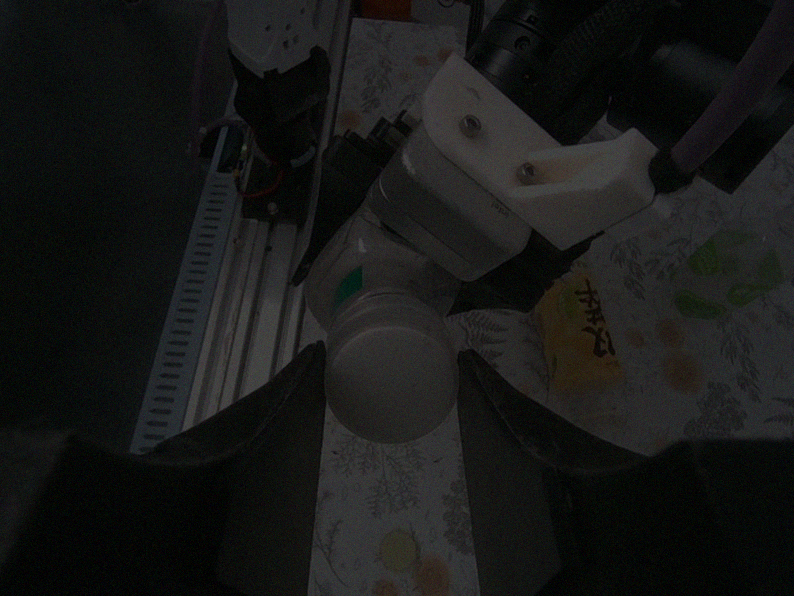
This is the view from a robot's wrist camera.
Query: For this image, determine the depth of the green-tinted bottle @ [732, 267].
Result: 16.3 inches.
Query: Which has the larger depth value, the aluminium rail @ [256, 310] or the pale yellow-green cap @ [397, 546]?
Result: The aluminium rail.
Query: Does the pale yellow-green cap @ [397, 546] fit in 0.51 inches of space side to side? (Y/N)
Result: N.
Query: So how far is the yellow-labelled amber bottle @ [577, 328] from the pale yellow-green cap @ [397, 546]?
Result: 9.5 inches.
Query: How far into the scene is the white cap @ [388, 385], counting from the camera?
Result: 5.4 inches.
